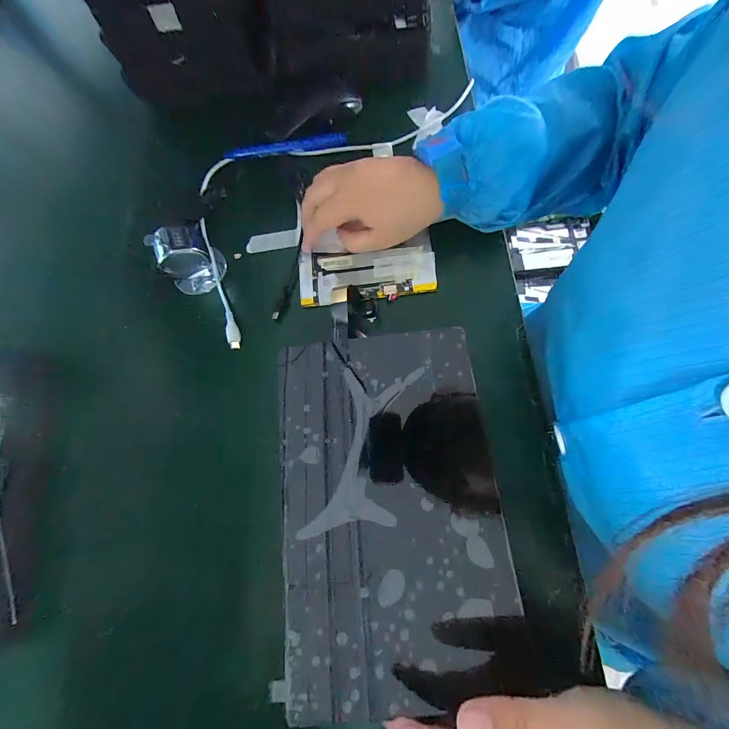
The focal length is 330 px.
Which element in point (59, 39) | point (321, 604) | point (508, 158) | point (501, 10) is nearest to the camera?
point (321, 604)

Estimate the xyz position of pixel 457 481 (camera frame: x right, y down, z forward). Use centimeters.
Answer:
(6.6, 8.3, 23.5)

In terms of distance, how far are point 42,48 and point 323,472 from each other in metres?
1.68

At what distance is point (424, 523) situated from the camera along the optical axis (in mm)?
224

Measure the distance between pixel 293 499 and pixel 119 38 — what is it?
0.49 meters

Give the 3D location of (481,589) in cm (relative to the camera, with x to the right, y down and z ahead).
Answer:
(7.4, 14.2, 20.9)

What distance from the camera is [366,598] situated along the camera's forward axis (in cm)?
21.3

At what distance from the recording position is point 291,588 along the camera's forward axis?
0.710ft

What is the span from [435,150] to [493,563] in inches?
11.73

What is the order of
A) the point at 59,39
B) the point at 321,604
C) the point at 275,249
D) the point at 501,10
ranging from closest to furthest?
the point at 321,604
the point at 275,249
the point at 501,10
the point at 59,39

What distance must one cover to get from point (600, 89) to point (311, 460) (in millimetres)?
357

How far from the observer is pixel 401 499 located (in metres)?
0.23

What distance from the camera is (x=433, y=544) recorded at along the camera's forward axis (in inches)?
8.61

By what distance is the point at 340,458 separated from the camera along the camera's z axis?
0.792ft

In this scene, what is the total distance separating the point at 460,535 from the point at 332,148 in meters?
0.38

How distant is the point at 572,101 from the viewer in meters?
0.26

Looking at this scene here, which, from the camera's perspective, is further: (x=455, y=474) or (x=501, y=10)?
(x=501, y=10)

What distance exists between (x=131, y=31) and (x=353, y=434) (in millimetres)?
460

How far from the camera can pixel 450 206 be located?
0.902ft

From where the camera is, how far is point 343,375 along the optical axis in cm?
26.0

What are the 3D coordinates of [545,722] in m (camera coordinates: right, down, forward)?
(0.083, 0.165, 0.152)

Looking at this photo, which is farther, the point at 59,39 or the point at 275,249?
the point at 59,39

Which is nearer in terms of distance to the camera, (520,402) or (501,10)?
(520,402)
